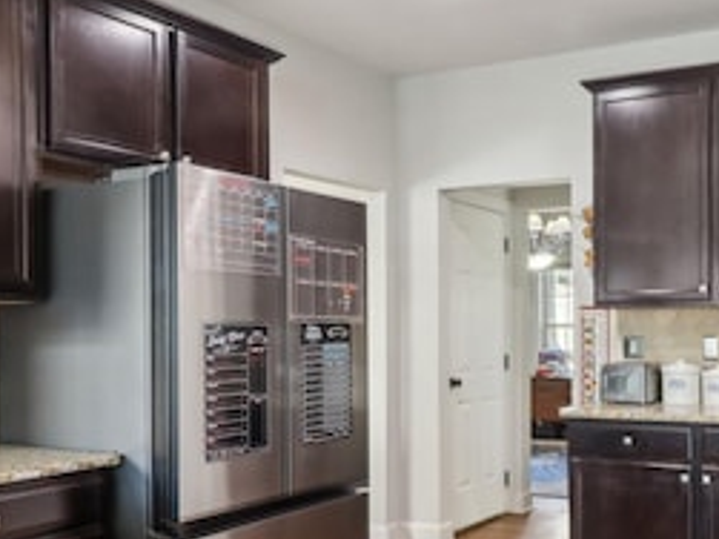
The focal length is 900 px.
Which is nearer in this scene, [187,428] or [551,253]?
[187,428]

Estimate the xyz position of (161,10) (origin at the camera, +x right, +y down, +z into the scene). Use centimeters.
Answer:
(-66, -89, 347)

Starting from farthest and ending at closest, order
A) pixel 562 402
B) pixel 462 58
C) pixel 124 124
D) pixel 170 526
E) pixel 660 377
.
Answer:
pixel 562 402, pixel 462 58, pixel 660 377, pixel 124 124, pixel 170 526

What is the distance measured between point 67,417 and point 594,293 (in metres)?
2.46

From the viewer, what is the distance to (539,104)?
496cm

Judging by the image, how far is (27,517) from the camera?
8.81 ft

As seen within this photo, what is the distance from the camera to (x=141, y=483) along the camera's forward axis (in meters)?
2.82

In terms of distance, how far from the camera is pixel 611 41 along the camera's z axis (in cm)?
462

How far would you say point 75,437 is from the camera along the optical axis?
3.02 metres

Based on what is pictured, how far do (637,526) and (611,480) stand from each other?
9.1 inches

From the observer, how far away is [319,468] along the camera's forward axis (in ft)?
10.6

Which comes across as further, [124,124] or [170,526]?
[124,124]

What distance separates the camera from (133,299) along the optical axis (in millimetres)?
2860

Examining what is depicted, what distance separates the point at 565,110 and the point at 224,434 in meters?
2.86

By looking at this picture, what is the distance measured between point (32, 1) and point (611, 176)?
2.43m

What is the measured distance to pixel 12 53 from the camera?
3.09 meters

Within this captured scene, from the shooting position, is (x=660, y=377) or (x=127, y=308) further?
(x=660, y=377)

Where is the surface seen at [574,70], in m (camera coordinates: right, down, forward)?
(1.17, -1.07, 4.86)

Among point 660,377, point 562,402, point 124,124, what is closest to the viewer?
point 124,124

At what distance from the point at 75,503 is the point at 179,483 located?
1.02 feet

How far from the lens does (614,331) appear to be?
14.8 feet

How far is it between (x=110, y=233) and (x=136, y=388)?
0.48 metres

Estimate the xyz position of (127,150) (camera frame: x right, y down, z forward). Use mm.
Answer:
(-763, -394, 3378)
